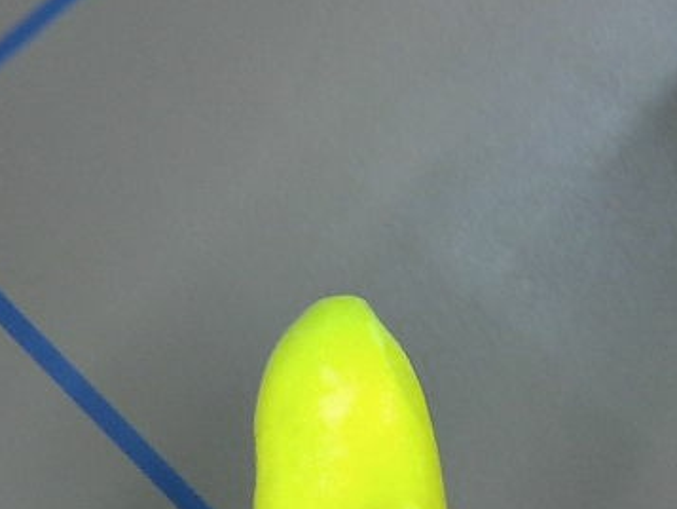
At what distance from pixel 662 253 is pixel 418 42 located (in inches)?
6.04

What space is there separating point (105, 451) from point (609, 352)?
23.1cm

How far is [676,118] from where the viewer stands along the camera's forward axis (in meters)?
0.438

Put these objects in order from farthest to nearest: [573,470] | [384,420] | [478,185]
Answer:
[478,185]
[573,470]
[384,420]

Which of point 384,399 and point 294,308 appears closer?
point 384,399

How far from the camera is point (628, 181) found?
1.403ft

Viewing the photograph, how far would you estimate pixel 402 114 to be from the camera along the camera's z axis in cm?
42.2

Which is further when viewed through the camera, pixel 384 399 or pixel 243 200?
pixel 243 200

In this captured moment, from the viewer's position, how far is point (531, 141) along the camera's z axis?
0.427 meters

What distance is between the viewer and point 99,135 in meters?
0.402

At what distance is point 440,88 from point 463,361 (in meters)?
0.132

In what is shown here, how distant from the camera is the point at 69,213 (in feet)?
1.284

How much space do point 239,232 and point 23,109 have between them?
0.116 metres

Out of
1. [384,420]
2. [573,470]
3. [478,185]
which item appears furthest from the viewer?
[478,185]

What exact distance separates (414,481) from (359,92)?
28.4 centimetres

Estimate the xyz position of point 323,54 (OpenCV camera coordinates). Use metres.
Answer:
(-0.007, -0.096, 0.424)

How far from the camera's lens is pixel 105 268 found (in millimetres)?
388

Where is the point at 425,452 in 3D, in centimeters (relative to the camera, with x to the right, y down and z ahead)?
(1.7, 3.9, 17.4)

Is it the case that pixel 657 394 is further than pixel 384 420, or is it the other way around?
pixel 657 394

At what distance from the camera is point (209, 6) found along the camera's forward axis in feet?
1.387

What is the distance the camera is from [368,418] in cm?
17.2

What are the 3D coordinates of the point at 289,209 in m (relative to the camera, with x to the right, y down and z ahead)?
(-0.023, -0.021, 0.404)

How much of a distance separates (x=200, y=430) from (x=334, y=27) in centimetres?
20.2
